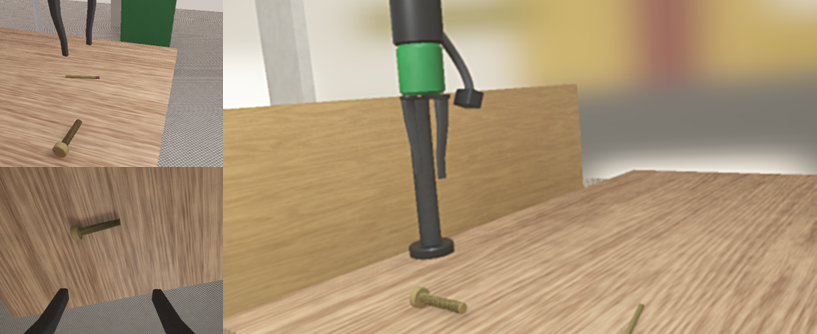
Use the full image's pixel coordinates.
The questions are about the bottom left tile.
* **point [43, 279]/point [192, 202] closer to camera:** point [192, 202]
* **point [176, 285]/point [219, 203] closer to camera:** point [219, 203]
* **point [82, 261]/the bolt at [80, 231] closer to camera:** bolt at [80, 231]
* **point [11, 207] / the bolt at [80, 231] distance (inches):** 6
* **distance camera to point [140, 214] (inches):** 11
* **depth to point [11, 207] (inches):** 11
